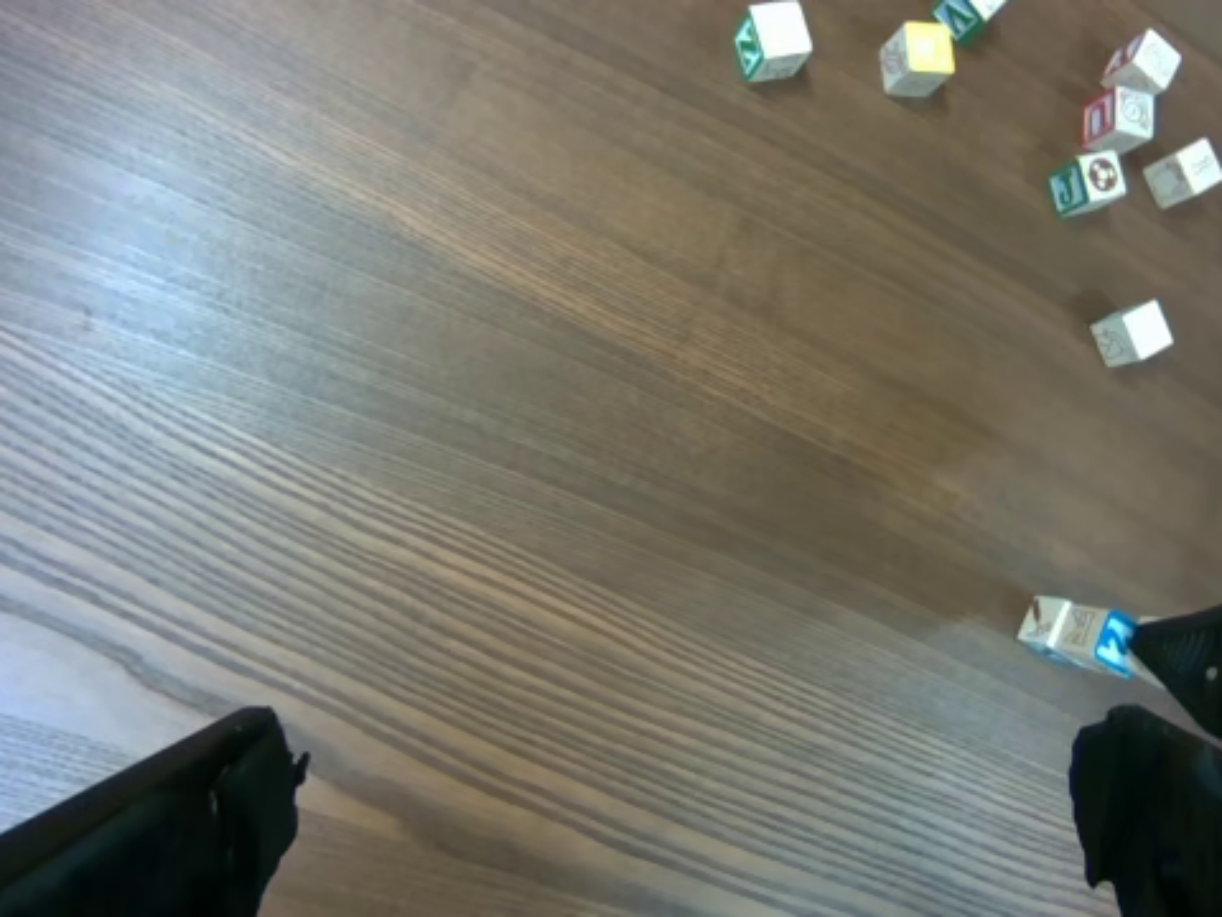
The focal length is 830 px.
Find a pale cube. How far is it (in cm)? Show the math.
Pixel: (772, 39)
Endpoints: (737, 42), (810, 42)
Size in the image = 810 - 737 = 73 px
True size: about 4.1 cm
Distance from the camera = focal length * true size / size in the image = 830 * 4.1 / 73 = 46.6 cm
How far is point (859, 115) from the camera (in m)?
0.499
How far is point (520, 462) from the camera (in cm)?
42.5
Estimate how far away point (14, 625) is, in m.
0.358
